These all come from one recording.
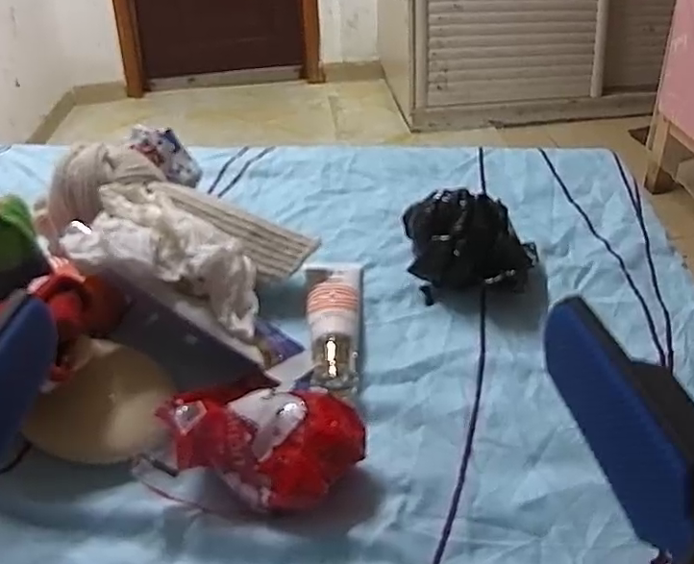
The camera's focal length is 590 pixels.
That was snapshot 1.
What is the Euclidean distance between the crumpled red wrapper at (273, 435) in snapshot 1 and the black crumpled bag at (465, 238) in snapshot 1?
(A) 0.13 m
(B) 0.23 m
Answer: A
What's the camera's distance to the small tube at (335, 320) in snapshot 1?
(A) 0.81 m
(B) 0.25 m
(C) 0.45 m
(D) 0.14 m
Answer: B
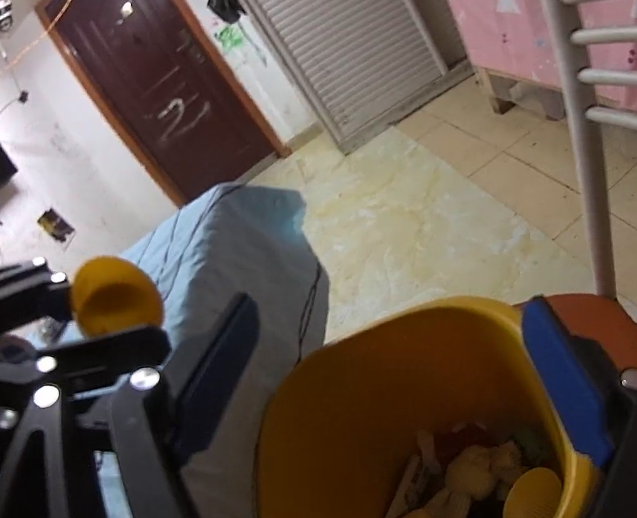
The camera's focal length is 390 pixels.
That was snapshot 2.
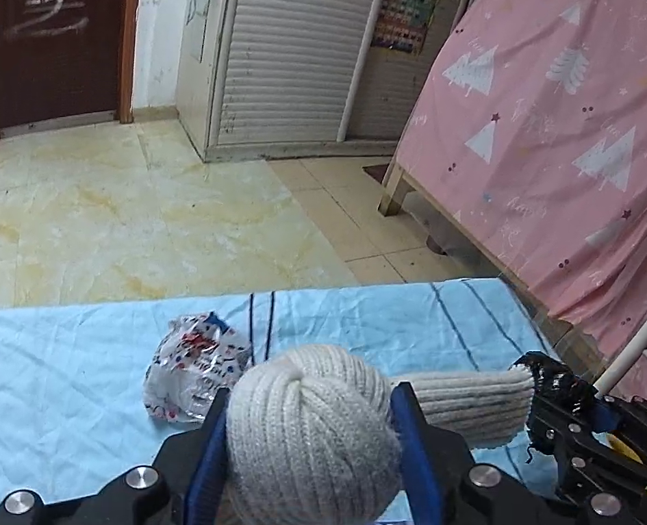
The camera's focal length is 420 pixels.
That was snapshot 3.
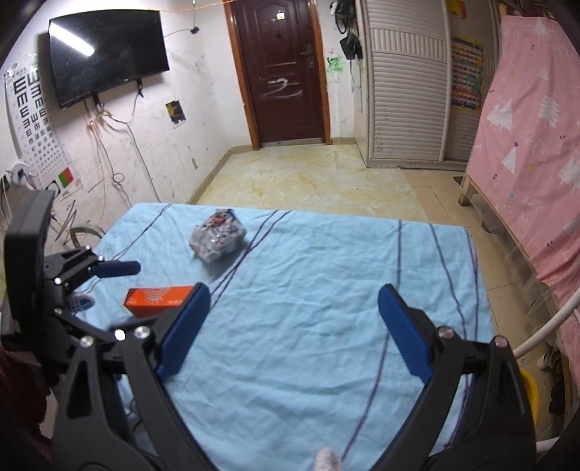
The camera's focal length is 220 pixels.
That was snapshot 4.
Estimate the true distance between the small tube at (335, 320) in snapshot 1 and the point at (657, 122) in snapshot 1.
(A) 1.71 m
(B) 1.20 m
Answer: A
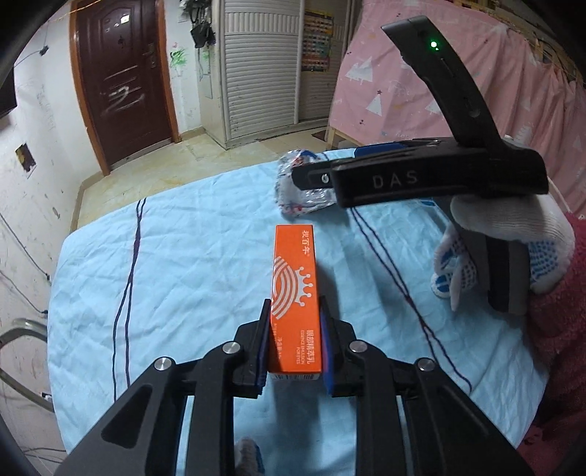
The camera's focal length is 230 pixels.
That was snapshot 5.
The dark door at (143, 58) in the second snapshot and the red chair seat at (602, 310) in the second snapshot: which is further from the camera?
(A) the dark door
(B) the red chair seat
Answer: A
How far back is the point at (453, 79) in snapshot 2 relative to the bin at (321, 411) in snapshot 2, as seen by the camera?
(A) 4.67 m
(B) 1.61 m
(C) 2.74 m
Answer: B
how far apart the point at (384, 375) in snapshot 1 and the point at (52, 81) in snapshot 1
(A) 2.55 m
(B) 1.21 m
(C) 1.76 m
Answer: A
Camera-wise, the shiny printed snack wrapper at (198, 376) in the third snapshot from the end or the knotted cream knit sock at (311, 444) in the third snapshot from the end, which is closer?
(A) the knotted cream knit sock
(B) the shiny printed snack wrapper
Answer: A
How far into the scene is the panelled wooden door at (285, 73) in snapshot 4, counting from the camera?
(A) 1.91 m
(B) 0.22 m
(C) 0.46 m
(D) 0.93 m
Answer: A
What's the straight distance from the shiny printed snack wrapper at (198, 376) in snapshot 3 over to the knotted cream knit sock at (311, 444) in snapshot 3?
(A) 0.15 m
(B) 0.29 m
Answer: A
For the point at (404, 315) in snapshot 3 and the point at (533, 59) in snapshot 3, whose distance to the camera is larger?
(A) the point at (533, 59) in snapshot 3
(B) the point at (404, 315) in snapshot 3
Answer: A
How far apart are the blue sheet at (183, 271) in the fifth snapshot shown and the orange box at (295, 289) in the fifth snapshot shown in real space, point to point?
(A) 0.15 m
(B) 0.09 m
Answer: B
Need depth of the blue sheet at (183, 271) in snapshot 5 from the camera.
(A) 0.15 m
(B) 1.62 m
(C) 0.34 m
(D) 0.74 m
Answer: A
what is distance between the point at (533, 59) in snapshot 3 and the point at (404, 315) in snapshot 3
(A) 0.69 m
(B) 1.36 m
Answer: B
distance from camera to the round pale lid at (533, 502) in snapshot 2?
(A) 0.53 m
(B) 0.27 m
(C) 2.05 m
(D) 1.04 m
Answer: B
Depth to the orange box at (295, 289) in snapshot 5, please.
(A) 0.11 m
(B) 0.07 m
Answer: A
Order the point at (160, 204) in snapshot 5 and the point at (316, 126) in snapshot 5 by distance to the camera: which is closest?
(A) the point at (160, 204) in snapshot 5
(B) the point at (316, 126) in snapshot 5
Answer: A
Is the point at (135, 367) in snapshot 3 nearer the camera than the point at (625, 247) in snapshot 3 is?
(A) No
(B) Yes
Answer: B
